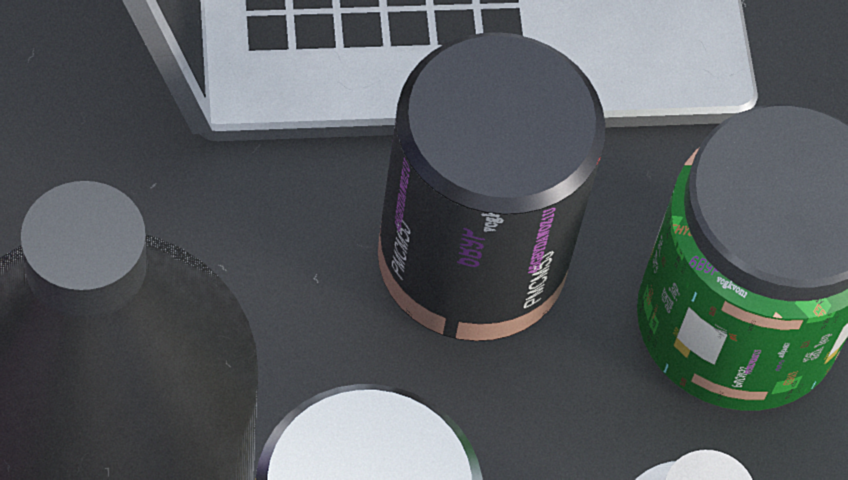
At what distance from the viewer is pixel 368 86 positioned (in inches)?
38.18

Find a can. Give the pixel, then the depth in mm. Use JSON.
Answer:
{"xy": [488, 184], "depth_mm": 840}

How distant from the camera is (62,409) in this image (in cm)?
62.1

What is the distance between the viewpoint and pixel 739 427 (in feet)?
3.038

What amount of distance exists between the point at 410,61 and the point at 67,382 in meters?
0.386

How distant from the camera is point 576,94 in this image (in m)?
0.860

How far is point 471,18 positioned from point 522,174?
0.525 feet

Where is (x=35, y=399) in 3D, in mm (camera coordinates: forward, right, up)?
(621, -99, -41)

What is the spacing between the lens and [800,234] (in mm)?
846

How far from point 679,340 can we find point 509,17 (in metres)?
0.166

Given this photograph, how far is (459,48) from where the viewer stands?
2.838 feet

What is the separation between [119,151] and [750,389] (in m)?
0.263

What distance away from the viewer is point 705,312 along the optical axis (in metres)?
0.871

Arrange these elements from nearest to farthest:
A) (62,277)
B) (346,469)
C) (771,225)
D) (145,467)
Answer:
(62,277)
(145,467)
(346,469)
(771,225)

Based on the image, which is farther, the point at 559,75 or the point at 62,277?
the point at 559,75

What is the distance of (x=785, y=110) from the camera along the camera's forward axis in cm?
87.0

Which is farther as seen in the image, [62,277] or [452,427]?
[452,427]

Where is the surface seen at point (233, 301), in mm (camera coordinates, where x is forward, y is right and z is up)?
(671, -52, -17)
